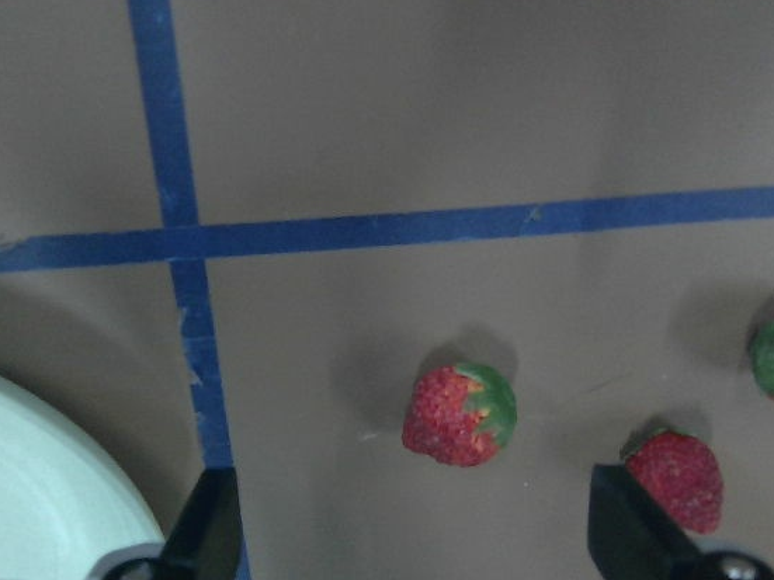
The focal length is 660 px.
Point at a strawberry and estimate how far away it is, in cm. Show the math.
Pixel: (462, 410)
Endpoints: (412, 400), (514, 428)
Span in the image = √((514 − 412)² + (428 − 400)²) = 106 px
Real span ≈ 3.1 cm
Distance = focal length × real span / span in the image = 660 × 3.1 / 106 = 19.3 cm
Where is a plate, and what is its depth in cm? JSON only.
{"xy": [16, 500], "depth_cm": 20.6}
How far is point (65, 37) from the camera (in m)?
0.155
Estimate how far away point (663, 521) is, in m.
0.120
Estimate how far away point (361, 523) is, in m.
0.236
